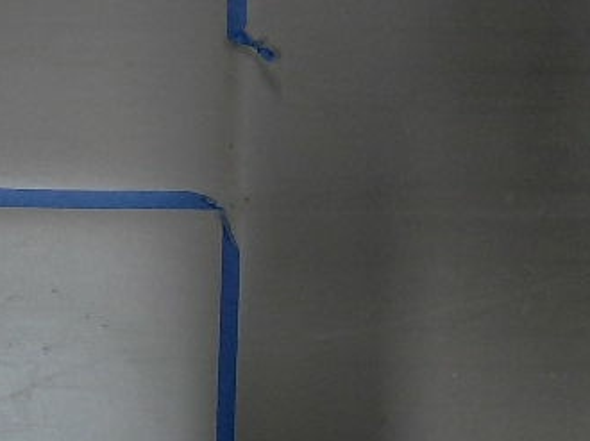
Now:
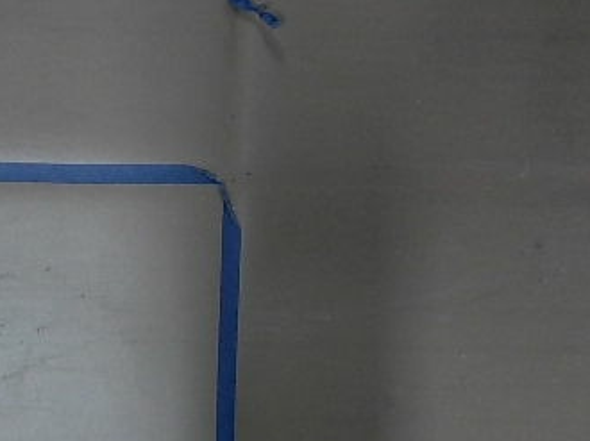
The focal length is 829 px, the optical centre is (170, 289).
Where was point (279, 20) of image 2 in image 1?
[276, 55]
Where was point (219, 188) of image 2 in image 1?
[218, 213]
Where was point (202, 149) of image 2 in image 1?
[203, 176]
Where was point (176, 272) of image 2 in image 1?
[177, 293]
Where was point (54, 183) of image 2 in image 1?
[61, 208]
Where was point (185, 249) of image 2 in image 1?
[186, 271]
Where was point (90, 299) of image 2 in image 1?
[95, 319]
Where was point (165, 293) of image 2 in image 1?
[167, 314]
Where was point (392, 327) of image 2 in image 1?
[385, 347]
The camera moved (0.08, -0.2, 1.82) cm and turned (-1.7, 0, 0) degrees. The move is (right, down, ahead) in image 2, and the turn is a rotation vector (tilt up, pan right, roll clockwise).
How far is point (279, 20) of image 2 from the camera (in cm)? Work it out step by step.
Same point in image 1: (276, 55)
Lens distortion: small
With the camera's turn undone = (276, 55) rotated by (1.7, 0, 0) degrees = (277, 28)
Disparity in y = 28 - 20 = 8 px, too small to triangulate
Depth: about 41.7 cm
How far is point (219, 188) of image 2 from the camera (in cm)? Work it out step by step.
Same point in image 1: (218, 213)
Lens distortion: small
With the camera's turn undone = (218, 213) rotated by (1.7, 0, 0) degrees = (218, 188)
Disparity in x = 218 - 219 = -1 px, too small to triangulate
Depth: about 43.1 cm
